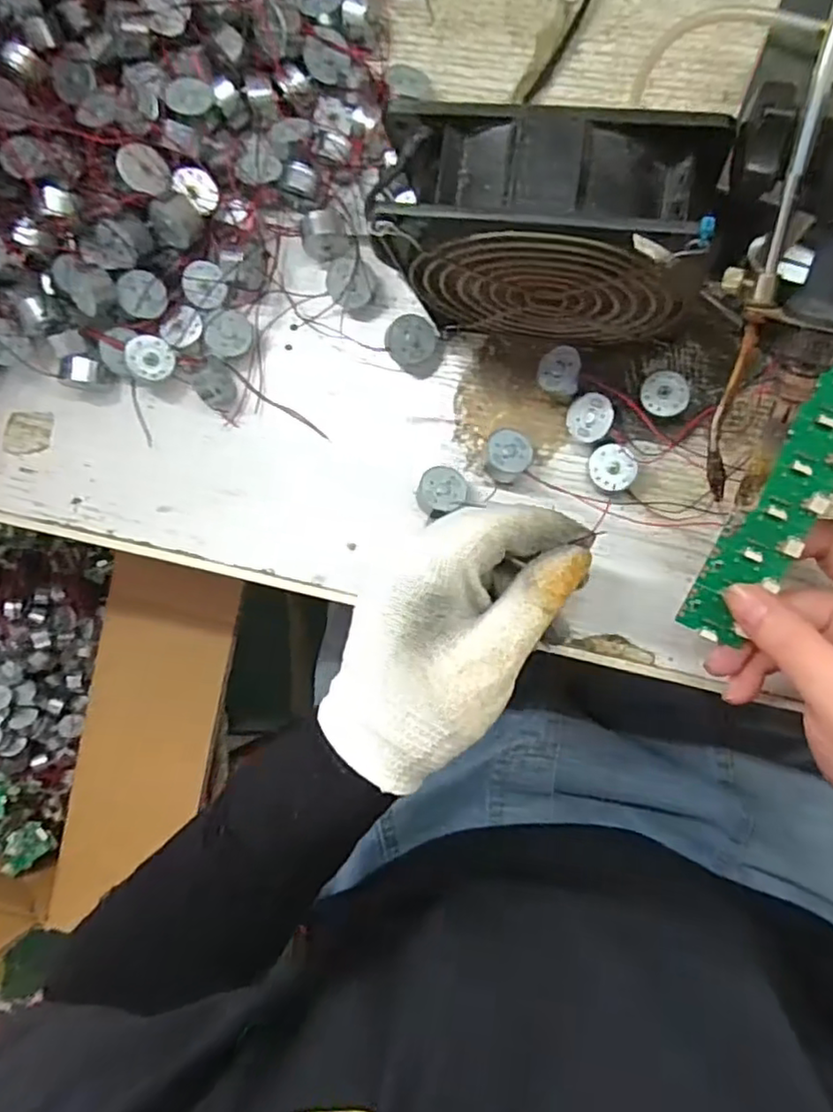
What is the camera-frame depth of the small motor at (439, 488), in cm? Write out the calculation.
Opposite edges: (415, 492), (469, 492)
Real span parallel to the image plane ≈ 2.8 cm
Apparent span = 469 − 415 = 54 px
Focal length ≈ 630 px
Depth = focal length × real span ÷ apparent span = 630 × 2.8 ÷ 54 = 32.7 cm
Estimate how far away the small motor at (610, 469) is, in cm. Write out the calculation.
Opposite edges: (586, 467), (639, 467)
Real span parallel to the image plane ≈ 2.6 cm
Apparent span = 639 − 586 = 53 px
Depth = focal length × real span ÷ apparent span = 630 × 2.6 ÷ 53 = 30.9 cm
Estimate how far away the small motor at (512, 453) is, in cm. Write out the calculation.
Opposite edges: (508, 428), (508, 484)
Real span parallel to the image plane ≈ 2.8 cm
Apparent span = 484 − 428 = 56 px
Depth = focal length × real span ÷ apparent span = 630 × 2.8 ÷ 56 = 31.5 cm
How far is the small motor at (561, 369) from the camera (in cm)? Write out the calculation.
Opposite edges: (559, 345), (559, 401)
Real span parallel to the image plane ≈ 2.8 cm
Apparent span = 401 − 345 = 56 px
Depth = focal length × real span ÷ apparent span = 630 × 2.8 ÷ 56 = 31.5 cm
